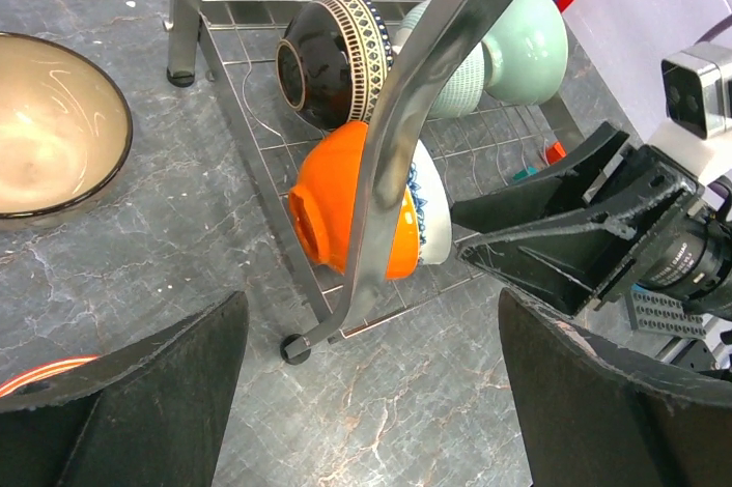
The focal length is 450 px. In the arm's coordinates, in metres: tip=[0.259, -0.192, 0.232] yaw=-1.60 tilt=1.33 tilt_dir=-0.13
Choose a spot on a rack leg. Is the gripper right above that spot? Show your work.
Rack leg: at (181, 25)
Going straight down, the gripper lands at: (255, 381)
Offset right in the image ≈ -0.096 m
Offset up in the image ≈ 0.249 m
Image right, in the arm's axes = (cos(yaw), sin(yaw)) = (cos(-1.60), sin(-1.60)) = (-0.029, -1.000)
Image up, in the arm's axes = (-sin(yaw), cos(yaw)) = (1.000, -0.029)
Move = offset right * image right + offset up * image up = -0.096 * (-0.029, -1.000) + 0.249 * (1.000, -0.029) = (0.252, 0.089) m
Goal = tip + move = (0.259, -0.192) + (0.252, 0.089) = (0.511, -0.103) m
Distance to move = sqrt(0.252^2 + 0.089^2) = 0.267 m
Lined up (within 0.02 m)? 0.267 >= 0.02, so no
